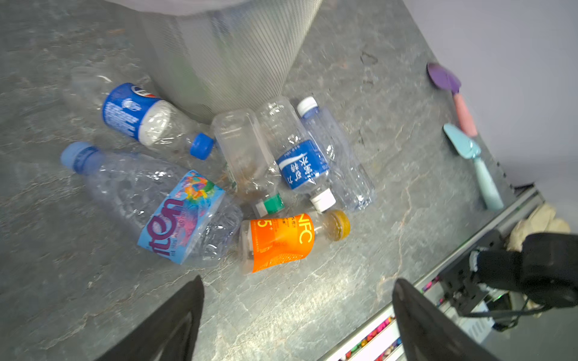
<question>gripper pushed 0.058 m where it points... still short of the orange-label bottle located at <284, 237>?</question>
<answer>Yes</answer>
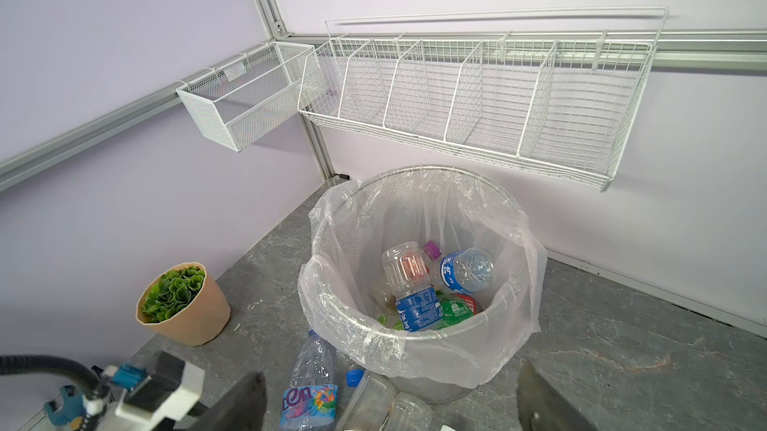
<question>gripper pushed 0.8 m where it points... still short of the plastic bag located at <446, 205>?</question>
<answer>No</answer>
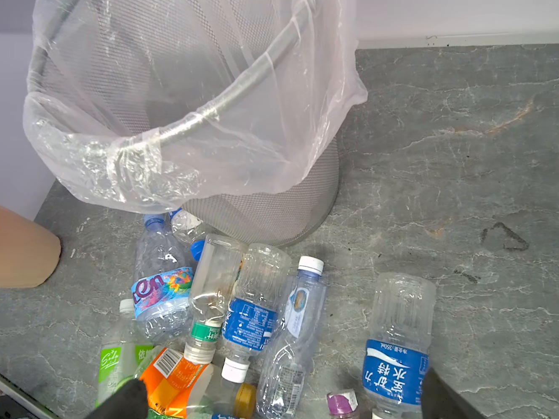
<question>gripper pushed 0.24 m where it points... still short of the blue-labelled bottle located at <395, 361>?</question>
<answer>No</answer>
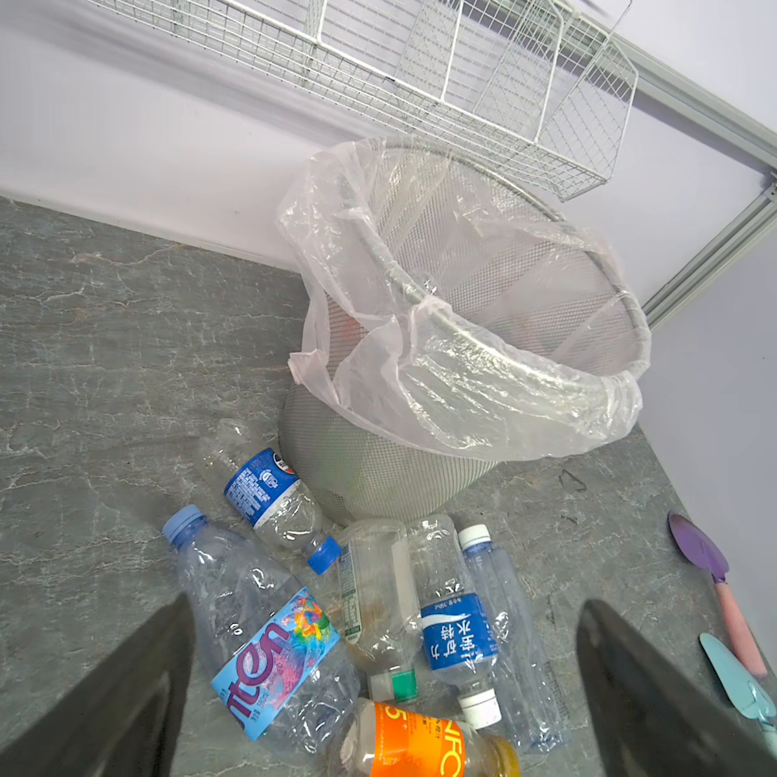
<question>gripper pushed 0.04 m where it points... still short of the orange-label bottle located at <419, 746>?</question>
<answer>Yes</answer>
